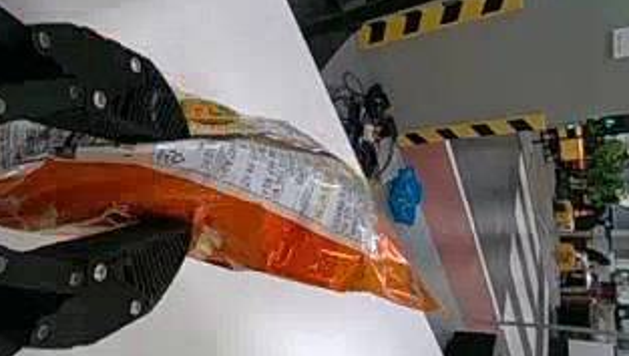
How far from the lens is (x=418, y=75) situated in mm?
2255

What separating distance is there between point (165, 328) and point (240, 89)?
0.204 meters

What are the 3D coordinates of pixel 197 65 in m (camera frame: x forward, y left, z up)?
(0.343, 0.090, 0.088)

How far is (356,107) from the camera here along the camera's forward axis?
7.029ft

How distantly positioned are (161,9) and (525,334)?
21.790 feet

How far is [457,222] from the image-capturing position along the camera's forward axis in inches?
130.79

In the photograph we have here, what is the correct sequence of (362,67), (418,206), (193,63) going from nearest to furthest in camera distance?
(193,63), (362,67), (418,206)

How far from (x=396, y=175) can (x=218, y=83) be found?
2151 millimetres

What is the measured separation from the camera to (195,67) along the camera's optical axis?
1.121 ft

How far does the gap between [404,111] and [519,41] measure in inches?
26.43

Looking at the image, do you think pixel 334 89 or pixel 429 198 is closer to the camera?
pixel 334 89

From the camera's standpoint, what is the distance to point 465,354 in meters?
2.881

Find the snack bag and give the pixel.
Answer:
(288, 250)

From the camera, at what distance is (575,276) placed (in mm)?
9548

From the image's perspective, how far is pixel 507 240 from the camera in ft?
16.559

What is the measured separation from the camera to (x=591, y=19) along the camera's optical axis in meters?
1.787

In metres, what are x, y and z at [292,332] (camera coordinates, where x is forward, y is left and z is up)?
(0.423, 0.021, -0.151)

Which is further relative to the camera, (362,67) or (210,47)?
(362,67)
